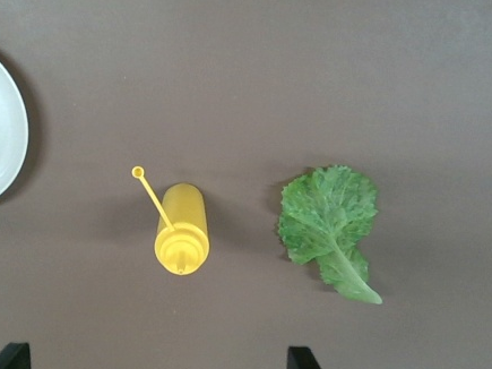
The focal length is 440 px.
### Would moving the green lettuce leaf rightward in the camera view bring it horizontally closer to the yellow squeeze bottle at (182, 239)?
No

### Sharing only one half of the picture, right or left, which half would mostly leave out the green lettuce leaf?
Left

